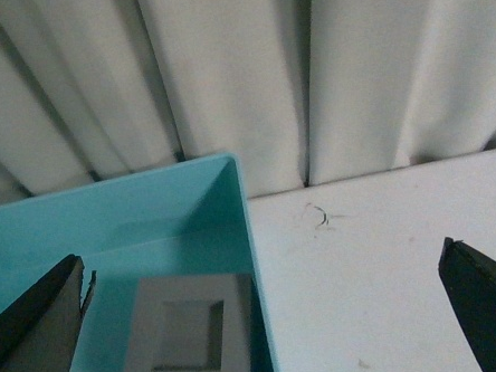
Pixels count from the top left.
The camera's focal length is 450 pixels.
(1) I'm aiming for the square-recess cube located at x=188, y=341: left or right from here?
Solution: Left.
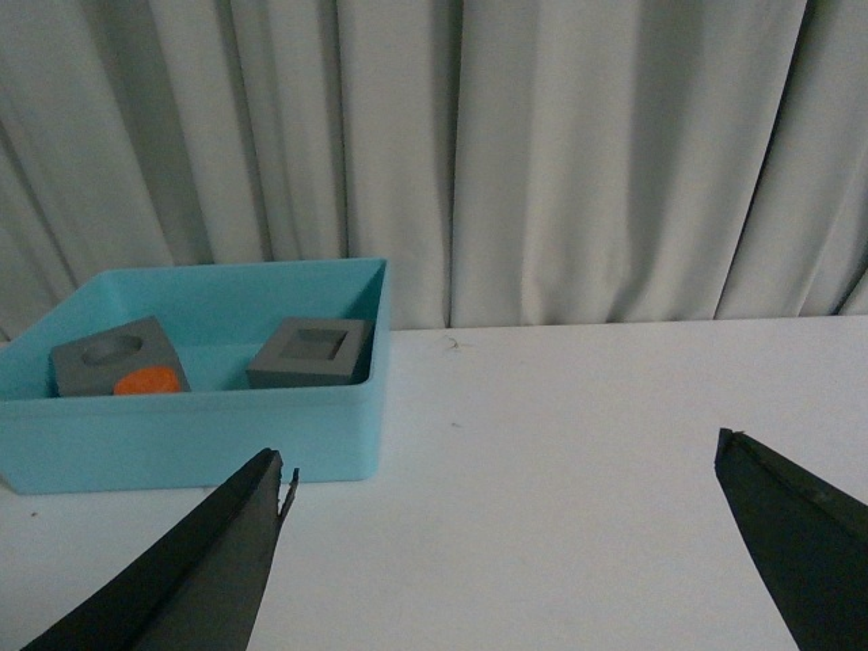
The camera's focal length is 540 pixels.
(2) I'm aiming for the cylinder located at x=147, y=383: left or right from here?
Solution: Left.
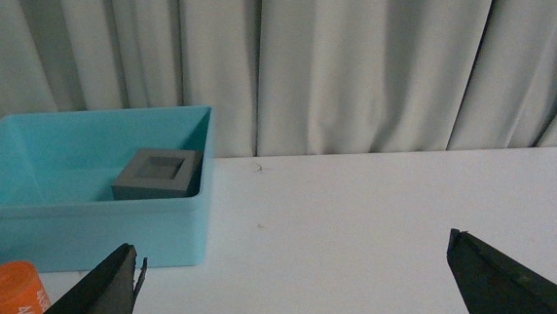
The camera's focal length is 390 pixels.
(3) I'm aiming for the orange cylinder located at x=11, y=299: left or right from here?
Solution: Left.
